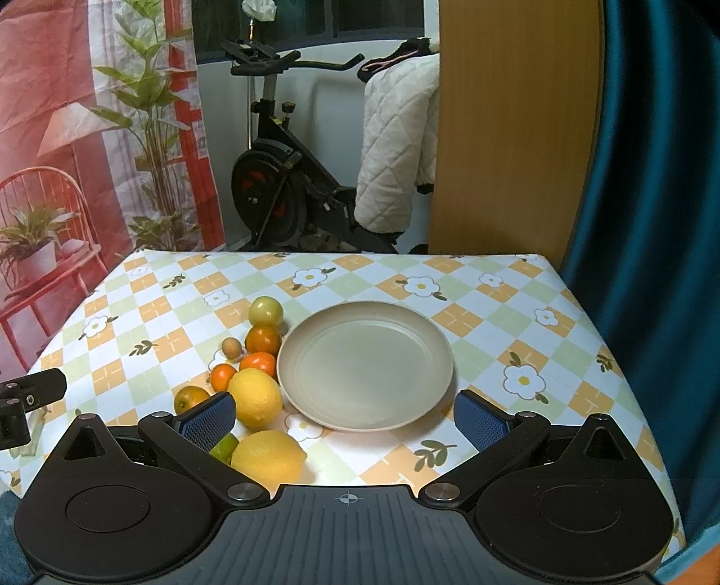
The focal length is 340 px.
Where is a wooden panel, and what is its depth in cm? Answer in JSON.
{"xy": [518, 126], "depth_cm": 47.8}
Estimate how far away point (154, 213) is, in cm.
97.3
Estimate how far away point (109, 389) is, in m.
0.36
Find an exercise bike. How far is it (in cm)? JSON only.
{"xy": [279, 180], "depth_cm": 124.3}
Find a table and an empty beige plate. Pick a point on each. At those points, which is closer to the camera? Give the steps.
Table: pixel (518, 315), depth: about 44.2 cm
Empty beige plate: pixel (365, 374), depth: about 37.4 cm
Comparison: 37.4 < 44.2
Closer to the camera: empty beige plate
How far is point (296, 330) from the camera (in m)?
0.41
